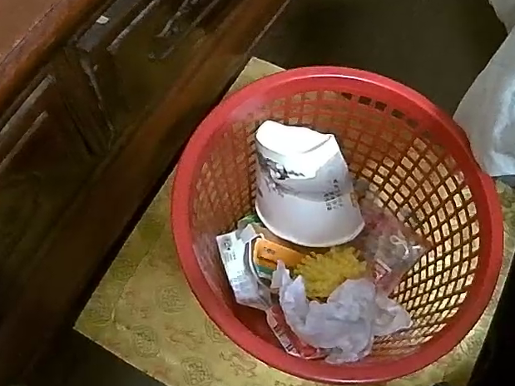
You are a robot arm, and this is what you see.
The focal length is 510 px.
Based on this photo, what's the distance between the paper cup at x=305, y=192 and the yellow cushion at x=147, y=325? No need to be exact. Don't use digits.
twenty-one centimetres
How broad is the paper cup at x=305, y=192? No need to be exact. Don't use digits.
seven centimetres
Work out which of the paper cup at x=305, y=192 and the yellow cushion at x=147, y=325 is closer to the camera.
the paper cup
